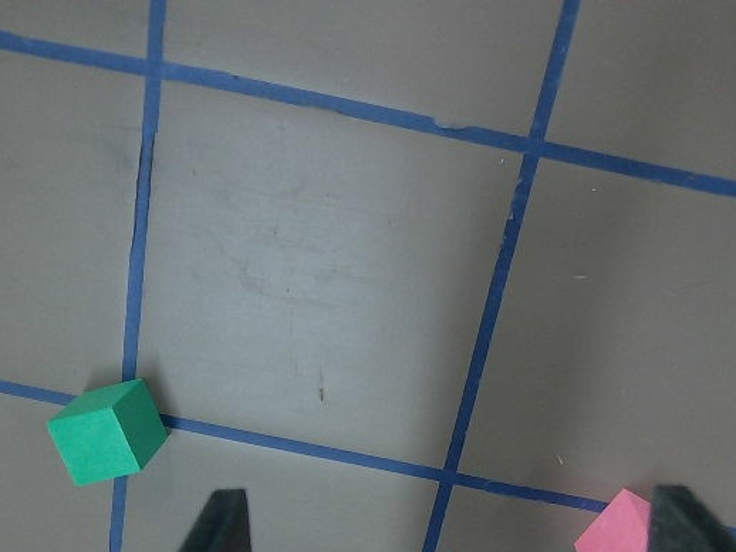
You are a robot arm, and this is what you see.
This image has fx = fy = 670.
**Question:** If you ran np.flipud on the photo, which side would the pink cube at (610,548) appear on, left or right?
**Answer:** right

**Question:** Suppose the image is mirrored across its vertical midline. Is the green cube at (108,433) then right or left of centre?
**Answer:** right

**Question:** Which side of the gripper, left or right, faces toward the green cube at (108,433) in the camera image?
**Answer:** left

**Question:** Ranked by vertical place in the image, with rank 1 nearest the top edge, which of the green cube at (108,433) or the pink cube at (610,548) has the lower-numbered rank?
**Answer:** the green cube

